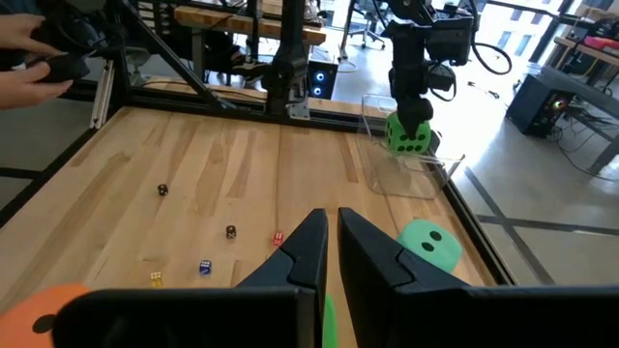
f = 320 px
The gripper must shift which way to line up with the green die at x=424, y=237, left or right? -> Right, as far as I can tell.
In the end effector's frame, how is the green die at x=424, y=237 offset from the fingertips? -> Shift 14.9 cm right, 18.1 cm down and 27.8 cm forward.
